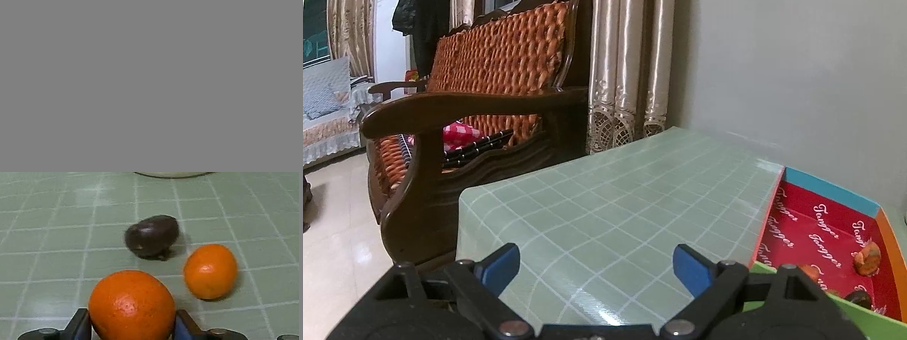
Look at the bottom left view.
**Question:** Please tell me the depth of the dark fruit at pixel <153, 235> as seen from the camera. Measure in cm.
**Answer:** 20.9 centimetres

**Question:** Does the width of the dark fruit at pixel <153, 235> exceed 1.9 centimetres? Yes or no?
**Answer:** yes

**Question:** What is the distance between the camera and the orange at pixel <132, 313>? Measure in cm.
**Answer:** 12.1 centimetres

